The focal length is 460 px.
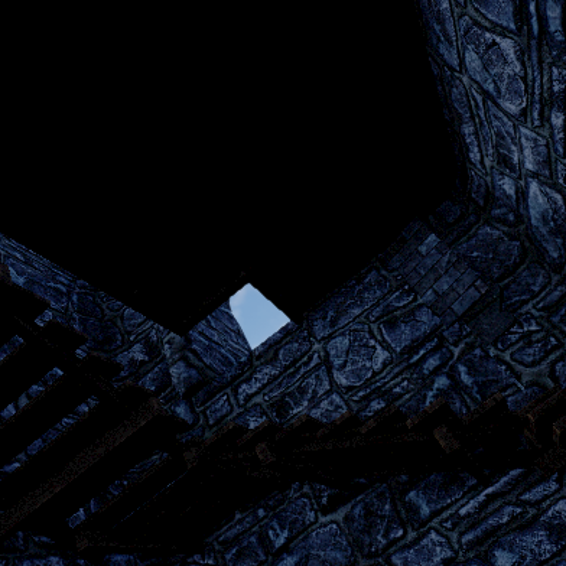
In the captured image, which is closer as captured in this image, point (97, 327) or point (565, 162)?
point (565, 162)

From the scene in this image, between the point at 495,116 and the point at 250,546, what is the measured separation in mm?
5276

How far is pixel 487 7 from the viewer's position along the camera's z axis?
11.3 ft

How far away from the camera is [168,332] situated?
7.31 meters

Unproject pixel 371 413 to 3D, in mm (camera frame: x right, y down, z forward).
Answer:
(1068, 1576, 5261)

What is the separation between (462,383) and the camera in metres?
4.90

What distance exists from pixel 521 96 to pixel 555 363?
2.64m

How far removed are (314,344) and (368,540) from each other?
8.27ft

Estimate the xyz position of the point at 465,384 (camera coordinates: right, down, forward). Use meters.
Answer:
(2.05, 1.16, 4.87)

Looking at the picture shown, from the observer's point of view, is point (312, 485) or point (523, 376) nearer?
point (523, 376)

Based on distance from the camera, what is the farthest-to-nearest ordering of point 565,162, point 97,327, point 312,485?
point 97,327, point 312,485, point 565,162

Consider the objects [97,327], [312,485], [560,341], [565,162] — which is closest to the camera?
[565,162]

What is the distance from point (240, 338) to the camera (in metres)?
9.22

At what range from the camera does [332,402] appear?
5594mm

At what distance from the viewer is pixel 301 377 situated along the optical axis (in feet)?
19.7

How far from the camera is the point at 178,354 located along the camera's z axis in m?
6.97

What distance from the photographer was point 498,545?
396 cm

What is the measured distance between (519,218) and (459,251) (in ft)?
2.71

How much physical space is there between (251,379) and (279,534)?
2.07 meters

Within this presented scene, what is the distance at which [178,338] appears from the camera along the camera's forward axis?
23.4 ft

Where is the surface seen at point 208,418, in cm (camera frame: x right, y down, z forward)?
(-101, 193, 644)

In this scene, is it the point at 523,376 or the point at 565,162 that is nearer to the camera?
the point at 565,162

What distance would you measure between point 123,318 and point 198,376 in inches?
96.4
